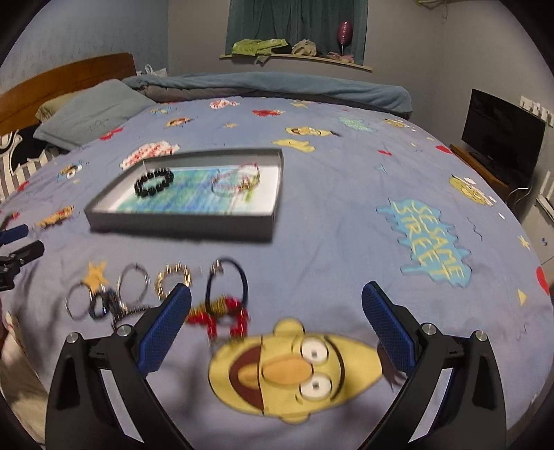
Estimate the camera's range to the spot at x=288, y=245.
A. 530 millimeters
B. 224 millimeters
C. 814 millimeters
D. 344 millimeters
B
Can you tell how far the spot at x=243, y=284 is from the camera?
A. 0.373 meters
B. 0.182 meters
B
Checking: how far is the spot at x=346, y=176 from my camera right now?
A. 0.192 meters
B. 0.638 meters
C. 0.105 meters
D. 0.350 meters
D
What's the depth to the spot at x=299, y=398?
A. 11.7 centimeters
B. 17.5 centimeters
A
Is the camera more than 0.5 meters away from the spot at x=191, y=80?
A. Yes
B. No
A
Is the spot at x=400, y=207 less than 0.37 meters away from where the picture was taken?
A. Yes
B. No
A
